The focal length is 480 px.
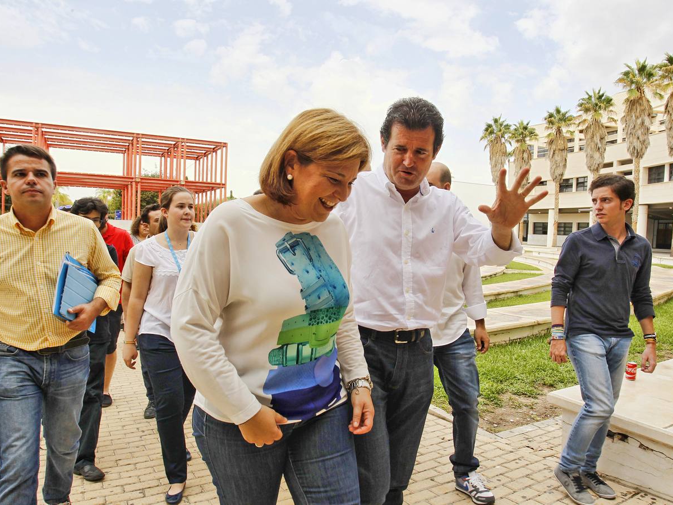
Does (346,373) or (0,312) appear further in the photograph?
(0,312)

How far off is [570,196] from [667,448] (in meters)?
50.5

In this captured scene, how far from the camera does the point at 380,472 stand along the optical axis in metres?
2.13

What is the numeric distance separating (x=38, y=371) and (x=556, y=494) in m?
3.51

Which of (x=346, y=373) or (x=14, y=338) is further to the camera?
(x=14, y=338)

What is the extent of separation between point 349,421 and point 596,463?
2705mm

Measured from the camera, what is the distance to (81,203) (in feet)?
15.8

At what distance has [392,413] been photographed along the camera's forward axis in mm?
2506

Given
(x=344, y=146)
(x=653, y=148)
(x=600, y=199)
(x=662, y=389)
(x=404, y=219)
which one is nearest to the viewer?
(x=344, y=146)

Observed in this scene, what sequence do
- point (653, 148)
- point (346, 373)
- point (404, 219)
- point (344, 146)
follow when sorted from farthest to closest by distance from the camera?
point (653, 148) > point (404, 219) > point (346, 373) > point (344, 146)

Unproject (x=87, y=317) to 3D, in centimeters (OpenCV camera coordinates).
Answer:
(-143, 38, 276)

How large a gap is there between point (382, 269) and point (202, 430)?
3.92 feet

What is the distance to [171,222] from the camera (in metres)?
3.93

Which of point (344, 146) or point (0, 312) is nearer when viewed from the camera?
point (344, 146)

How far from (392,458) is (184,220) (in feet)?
8.04

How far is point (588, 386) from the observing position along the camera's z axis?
3.33 meters

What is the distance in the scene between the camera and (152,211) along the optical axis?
5608 millimetres

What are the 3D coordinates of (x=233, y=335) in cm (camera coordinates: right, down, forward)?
(-36, 29, 168)

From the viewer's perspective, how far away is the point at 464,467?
345 centimetres

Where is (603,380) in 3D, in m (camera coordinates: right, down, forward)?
(1.86, 0.89, 3.30)

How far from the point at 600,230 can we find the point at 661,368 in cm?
246

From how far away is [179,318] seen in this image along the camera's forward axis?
5.10 feet

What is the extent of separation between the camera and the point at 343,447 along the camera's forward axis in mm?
1823
